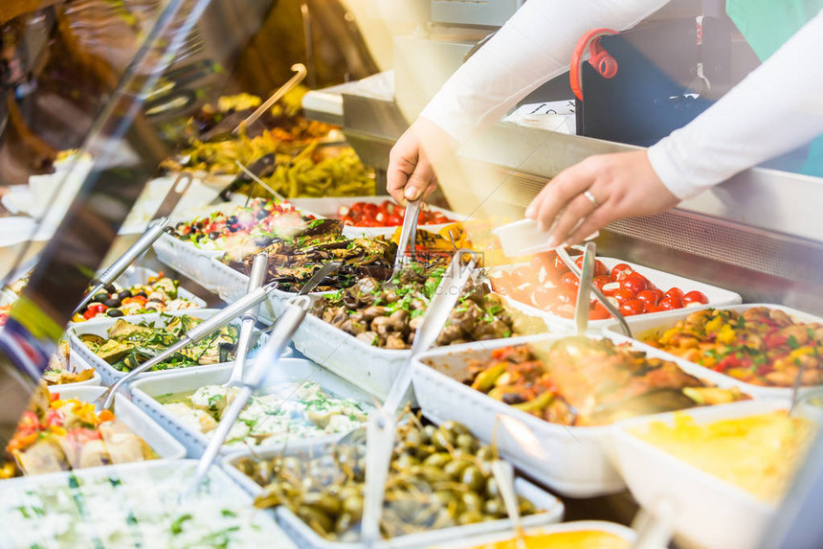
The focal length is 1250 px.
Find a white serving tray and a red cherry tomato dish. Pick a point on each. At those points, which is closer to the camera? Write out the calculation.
White serving tray: at (536, 434), depth ≈ 111.1 cm
Red cherry tomato dish: at (565, 286), depth ≈ 144.6 cm
Compare the depths: 111.1 < 144.6
Closer to the camera: white serving tray
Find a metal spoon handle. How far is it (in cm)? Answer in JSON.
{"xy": [252, 382], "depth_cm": 124.6}
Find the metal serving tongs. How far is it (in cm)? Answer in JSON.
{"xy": [401, 387], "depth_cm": 127.6}
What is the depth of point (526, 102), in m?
1.607
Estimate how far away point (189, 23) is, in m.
1.175
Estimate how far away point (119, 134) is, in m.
1.140
